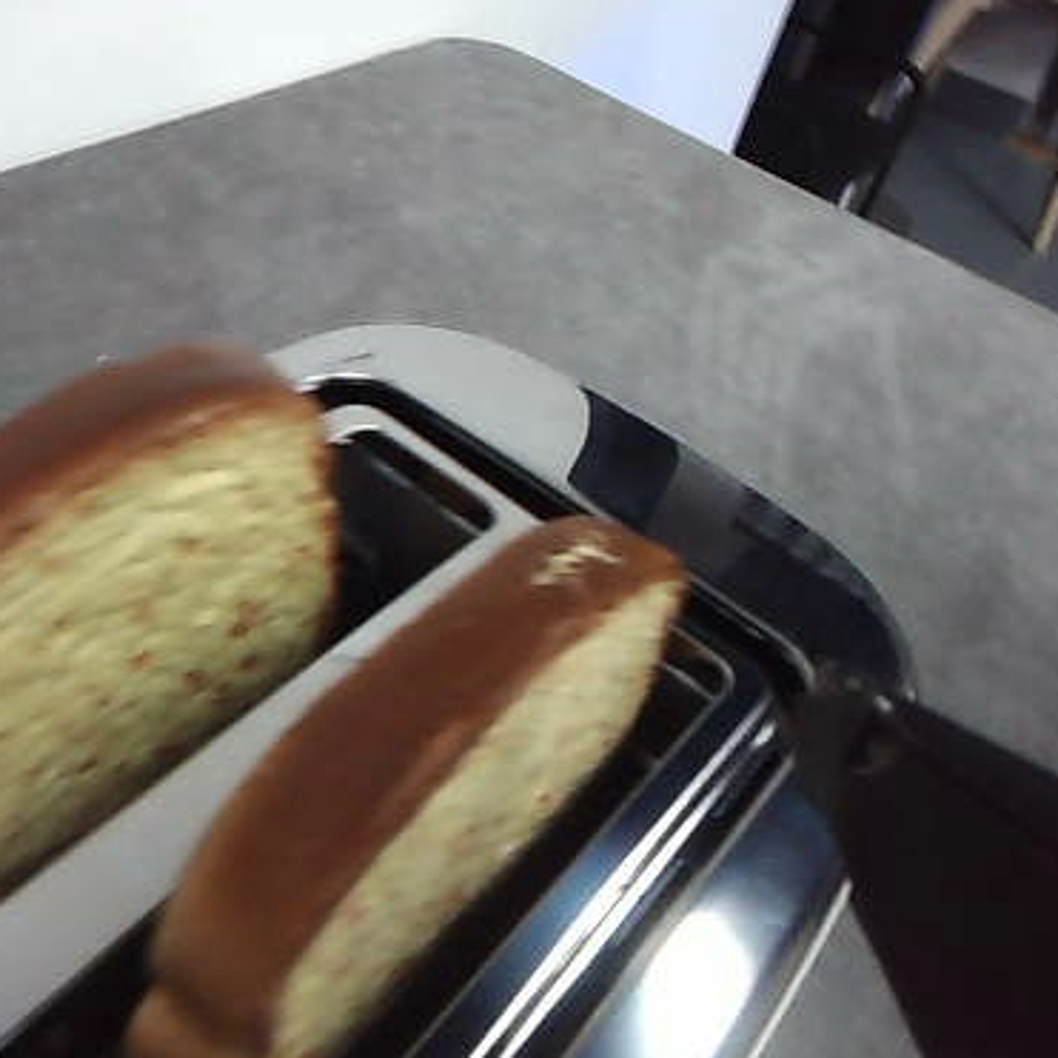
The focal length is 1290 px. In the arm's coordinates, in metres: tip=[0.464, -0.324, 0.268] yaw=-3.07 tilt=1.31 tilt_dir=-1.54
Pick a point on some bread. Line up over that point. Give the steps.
Bread: pixel (440, 757)
Where the gripper would land: (333, 873)
Offset right in the image ≈ 0.012 m
Offset up in the image ≈ 0.013 m
Image right, in the arm's axes = (cos(yaw), sin(yaw)) = (cos(-3.07), sin(-3.07)) = (-0.997, -0.072)
Image up, in the arm's axes = (-sin(yaw), cos(yaw)) = (0.072, -0.997)
Move = offset right × image right + offset up × image up = 0.012 × (-0.997, -0.072) + 0.013 × (0.072, -0.997) = (-0.011, -0.014) m
Goal = tip + move = (0.464, -0.324) + (-0.011, -0.014) = (0.453, -0.338) m
Length of the move = √((-0.011)² + (-0.014)²) = 0.018 m
Lined up to begin with (within 0.02 m)? 0.018 < 0.02, so yes
